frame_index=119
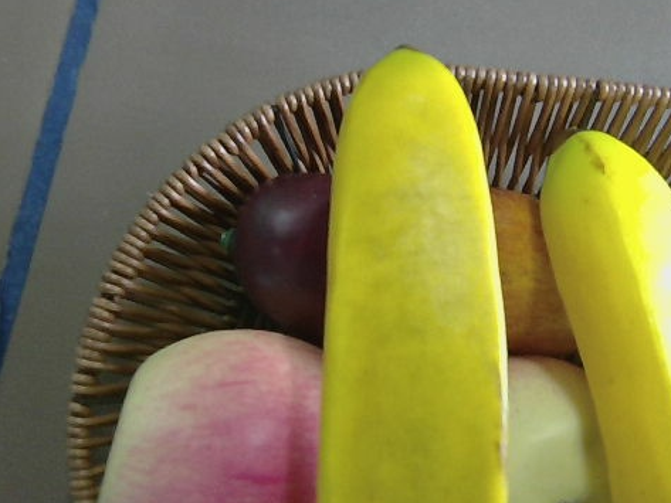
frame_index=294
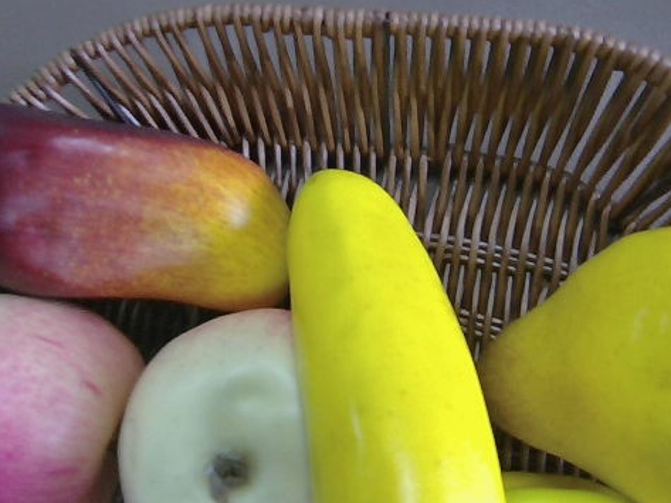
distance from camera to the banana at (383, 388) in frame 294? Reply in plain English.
The banana at (383, 388) in frame 294 lies at roughly 123 mm from the camera.
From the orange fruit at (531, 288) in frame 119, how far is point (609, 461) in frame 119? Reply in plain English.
Straight-line distance, the orange fruit at (531, 288) in frame 119 to point (609, 461) in frame 119: 51 mm.
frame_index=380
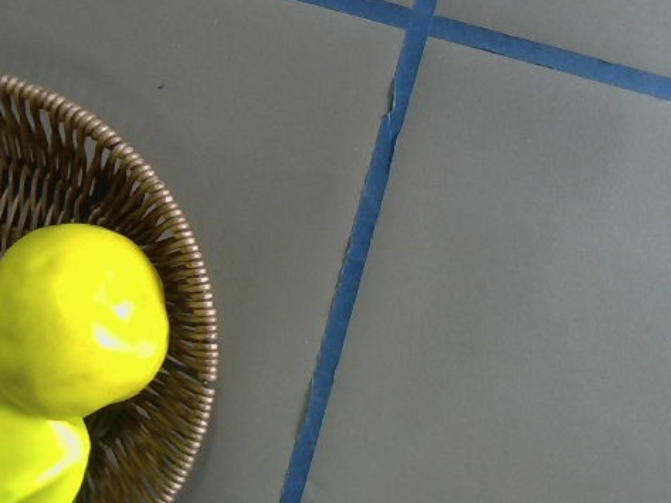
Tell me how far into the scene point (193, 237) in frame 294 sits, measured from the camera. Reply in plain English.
Point (193, 237) in frame 294 appears at a camera distance of 178 mm.
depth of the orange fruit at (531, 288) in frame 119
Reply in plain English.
From where the picture was taken, the orange fruit at (531, 288) in frame 119 is about 191 mm away.
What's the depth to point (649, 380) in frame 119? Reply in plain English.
The camera depth at point (649, 380) in frame 119 is 155 mm.
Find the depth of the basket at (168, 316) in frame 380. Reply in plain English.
The basket at (168, 316) in frame 380 appears at a camera distance of 284 mm.
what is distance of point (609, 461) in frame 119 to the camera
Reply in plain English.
The camera depth at point (609, 461) in frame 119 is 166 mm.
